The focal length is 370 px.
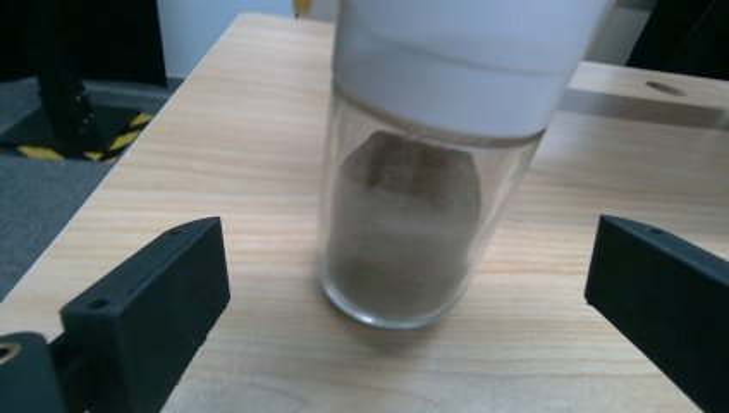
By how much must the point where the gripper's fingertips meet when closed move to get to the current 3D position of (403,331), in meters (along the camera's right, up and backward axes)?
(0.004, -0.036, -0.017)

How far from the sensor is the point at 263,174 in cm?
19.2

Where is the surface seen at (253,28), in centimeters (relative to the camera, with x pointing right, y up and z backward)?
(-11.3, 18.2, -37.8)

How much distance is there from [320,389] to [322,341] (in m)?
0.016

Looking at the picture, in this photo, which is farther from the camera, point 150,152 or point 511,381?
point 150,152

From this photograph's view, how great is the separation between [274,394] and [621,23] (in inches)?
72.59

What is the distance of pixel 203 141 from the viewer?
205mm

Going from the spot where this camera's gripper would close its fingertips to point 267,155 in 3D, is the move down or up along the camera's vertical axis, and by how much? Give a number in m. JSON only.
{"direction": "up", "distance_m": 0.036}

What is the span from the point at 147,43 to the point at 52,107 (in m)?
0.317

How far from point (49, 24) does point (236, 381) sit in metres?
1.197

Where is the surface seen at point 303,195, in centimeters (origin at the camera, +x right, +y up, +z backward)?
(-3.0, 0.6, -18.5)

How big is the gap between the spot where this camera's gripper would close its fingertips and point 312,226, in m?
0.064

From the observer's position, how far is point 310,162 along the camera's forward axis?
0.209 m

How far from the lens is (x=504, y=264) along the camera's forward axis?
0.160 meters

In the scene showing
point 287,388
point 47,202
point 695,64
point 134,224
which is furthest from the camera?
point 695,64

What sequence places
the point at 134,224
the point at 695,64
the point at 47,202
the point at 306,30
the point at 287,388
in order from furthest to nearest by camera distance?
1. the point at 695,64
2. the point at 47,202
3. the point at 306,30
4. the point at 134,224
5. the point at 287,388

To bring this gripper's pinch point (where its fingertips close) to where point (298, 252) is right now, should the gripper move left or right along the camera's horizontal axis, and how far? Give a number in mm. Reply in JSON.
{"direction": "left", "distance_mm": 37}

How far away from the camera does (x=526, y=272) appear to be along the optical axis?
157 millimetres

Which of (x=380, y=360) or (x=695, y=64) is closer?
(x=380, y=360)

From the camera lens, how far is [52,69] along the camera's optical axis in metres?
0.960

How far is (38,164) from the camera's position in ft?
3.180

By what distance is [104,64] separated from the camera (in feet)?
3.812

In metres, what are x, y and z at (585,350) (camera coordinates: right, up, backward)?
(0.078, -0.051, -0.132)

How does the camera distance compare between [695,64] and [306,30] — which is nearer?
[306,30]

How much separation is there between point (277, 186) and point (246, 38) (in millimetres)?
233

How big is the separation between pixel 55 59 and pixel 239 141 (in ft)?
3.568

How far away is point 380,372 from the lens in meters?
0.118
